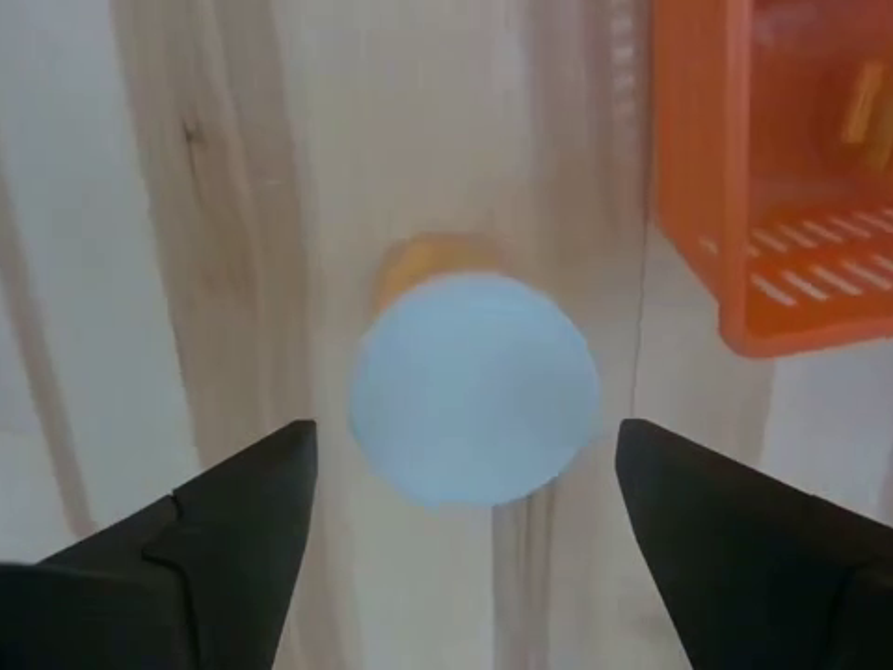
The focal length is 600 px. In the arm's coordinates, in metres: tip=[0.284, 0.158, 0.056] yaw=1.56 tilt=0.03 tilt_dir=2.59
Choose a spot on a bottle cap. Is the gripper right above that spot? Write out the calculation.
Bottle cap: pixel (473, 388)
Spot straight below the gripper: (470, 440)
Error right in the image ≈ 0.000 m
Error up in the image ≈ 0.010 m
Image right, in the arm's axes = (cos(yaw), sin(yaw)) = (cos(1.56), sin(1.56)) = (0.011, 1.000)
Image up, in the arm's axes = (-sin(yaw), cos(yaw)) = (-1.000, 0.011)
Move = error right × image right + error up × image up = 0.000 × (0.011, 1.000) + 0.010 × (-1.000, 0.011) = (-0.010, 0.000) m
Goal = tip + move = (0.284, 0.158) + (-0.010, 0.000) = (0.274, 0.158) m
Distance to move = √((-0.010)² + 0.000²) = 0.010 m
Lined up (within 0.02 m)? 0.010 < 0.02, so yes
